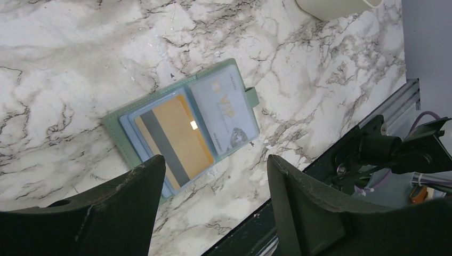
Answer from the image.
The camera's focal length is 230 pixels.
range to the striped gold card at pixel 167,125: 22.7 cm
the striped gold card at pixel 167,125 est. width: 5.1 cm
the striped gold card at pixel 167,125 maximum length: 8.4 cm
length estimate for the pale VIP card at pixel 218,90: 9.0 cm
width of the pale VIP card at pixel 218,90 in scene: 5.5 cm
